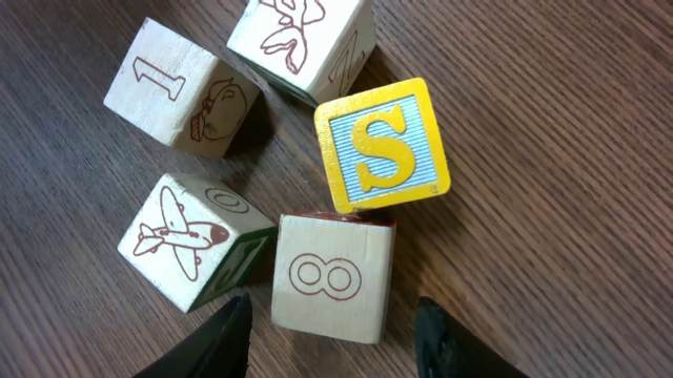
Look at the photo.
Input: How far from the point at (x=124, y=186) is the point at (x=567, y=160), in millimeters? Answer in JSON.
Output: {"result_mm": 161}
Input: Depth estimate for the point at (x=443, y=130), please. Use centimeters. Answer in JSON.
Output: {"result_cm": 11.3}
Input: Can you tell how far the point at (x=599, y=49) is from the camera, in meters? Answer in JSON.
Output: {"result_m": 0.104}
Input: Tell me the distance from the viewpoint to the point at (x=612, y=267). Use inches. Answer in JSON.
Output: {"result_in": 4.0}
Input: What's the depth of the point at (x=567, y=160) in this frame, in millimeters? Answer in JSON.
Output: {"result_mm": 105}
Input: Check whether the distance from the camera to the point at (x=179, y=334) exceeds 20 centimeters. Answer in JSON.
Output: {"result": false}
